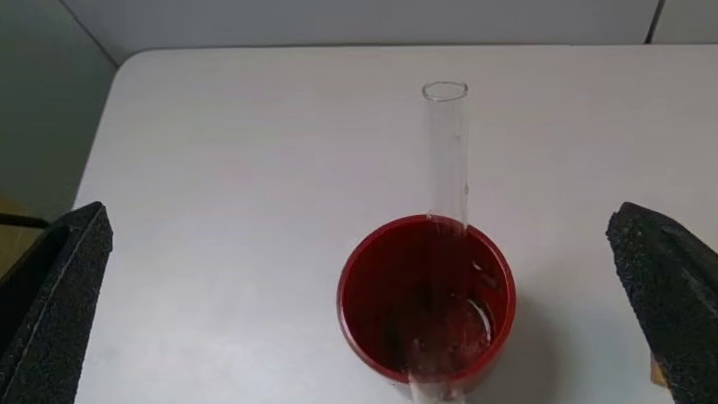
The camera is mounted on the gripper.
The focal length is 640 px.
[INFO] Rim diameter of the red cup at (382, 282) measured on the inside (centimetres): 7.6 cm
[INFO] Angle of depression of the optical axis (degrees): 63°
